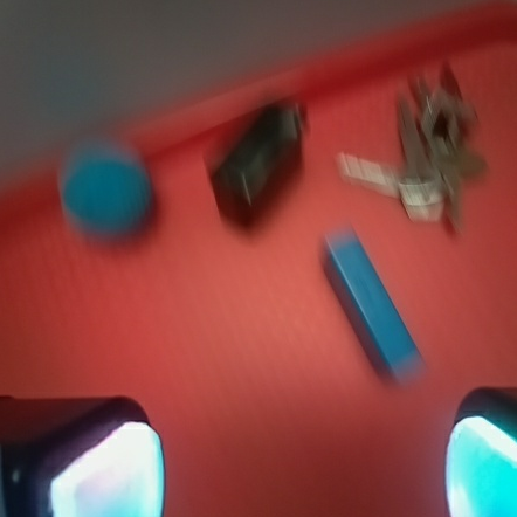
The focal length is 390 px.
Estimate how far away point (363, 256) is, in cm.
16.0
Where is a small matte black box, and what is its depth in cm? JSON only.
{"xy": [255, 163], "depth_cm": 15.7}
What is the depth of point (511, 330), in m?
0.186
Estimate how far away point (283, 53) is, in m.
0.213
